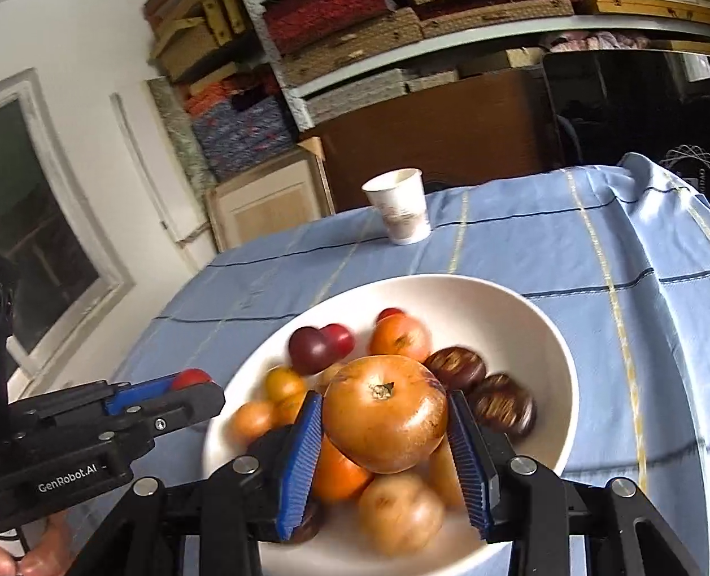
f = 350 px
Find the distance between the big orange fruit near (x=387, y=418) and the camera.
Looks like 0.104 m.
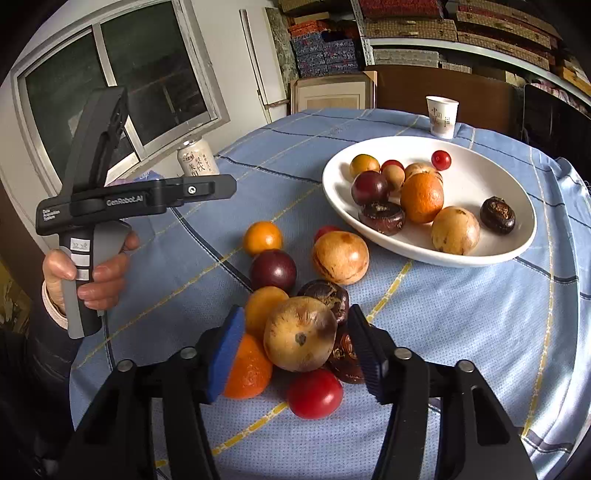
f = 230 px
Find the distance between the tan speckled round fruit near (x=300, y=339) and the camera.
Looks like 0.116 m.
